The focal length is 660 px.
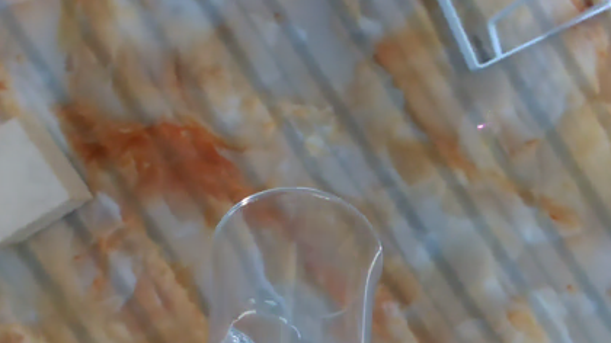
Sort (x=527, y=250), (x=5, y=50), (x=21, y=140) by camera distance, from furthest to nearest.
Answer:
(x=527, y=250)
(x=5, y=50)
(x=21, y=140)

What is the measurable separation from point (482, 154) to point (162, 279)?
0.252 metres

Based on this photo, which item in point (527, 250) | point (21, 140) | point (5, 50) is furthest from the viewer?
point (527, 250)

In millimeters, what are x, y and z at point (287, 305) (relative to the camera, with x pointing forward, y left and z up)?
(424, 12, -88)

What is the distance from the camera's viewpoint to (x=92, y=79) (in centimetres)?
46.7

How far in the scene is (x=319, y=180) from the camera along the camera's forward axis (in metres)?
0.480

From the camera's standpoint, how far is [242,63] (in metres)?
0.478

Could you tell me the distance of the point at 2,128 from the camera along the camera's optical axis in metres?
0.400

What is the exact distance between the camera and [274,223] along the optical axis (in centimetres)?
44.1

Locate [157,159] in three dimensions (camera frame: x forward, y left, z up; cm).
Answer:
(46.9, 10.6, 0.9)

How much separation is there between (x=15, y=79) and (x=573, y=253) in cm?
42.5

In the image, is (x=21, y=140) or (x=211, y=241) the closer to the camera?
(x=21, y=140)

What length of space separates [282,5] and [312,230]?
166 mm

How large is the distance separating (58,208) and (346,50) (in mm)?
229

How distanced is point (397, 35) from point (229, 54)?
0.124 m

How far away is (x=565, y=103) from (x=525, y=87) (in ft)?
0.105

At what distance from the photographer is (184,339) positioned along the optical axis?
46.4cm

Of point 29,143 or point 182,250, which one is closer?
point 29,143

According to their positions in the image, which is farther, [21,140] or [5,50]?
[5,50]

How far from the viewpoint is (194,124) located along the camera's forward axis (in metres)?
0.472

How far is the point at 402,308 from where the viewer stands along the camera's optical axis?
48.1cm

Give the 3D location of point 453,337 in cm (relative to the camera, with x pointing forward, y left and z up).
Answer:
(48.4, -10.9, -12.3)

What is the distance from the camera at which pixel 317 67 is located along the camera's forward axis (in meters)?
0.483
